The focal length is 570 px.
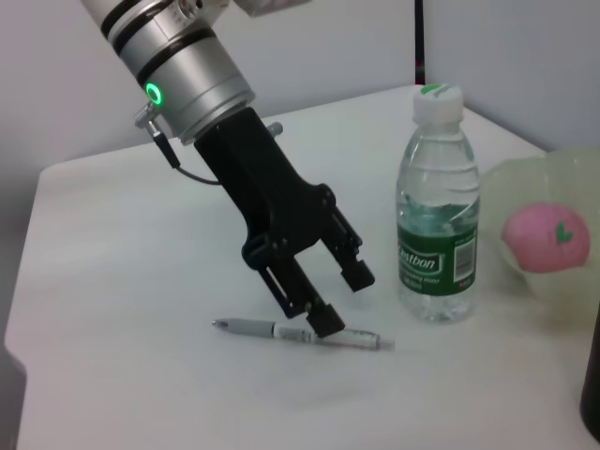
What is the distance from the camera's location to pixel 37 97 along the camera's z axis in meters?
0.793

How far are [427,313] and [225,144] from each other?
215 mm

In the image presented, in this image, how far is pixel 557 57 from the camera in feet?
2.076

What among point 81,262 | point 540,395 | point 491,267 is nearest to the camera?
point 540,395

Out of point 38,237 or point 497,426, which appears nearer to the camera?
point 497,426

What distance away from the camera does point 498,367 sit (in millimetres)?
403

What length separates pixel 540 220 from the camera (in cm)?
45.2

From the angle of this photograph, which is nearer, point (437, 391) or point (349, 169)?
point (437, 391)

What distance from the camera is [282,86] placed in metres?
0.899

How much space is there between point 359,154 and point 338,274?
0.264 m

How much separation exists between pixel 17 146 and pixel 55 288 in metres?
0.349

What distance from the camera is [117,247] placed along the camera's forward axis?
606 millimetres

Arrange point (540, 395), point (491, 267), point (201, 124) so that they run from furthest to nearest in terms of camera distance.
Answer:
point (491, 267) > point (540, 395) > point (201, 124)

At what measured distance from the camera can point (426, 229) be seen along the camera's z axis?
403 millimetres

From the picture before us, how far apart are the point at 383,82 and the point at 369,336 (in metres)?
0.606

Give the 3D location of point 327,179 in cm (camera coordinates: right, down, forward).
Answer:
(2.6, -5.7, 68.8)

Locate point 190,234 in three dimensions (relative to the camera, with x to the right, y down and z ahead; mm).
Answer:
(-125, 9, 612)

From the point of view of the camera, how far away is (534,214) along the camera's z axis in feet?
1.502

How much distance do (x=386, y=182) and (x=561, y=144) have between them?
0.207 m

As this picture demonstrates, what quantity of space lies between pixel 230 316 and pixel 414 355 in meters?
0.160

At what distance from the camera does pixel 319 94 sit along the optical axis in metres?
0.921

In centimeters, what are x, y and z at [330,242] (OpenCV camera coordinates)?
(1.7, 1.1, 39.5)

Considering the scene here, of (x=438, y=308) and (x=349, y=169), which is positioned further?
(x=349, y=169)
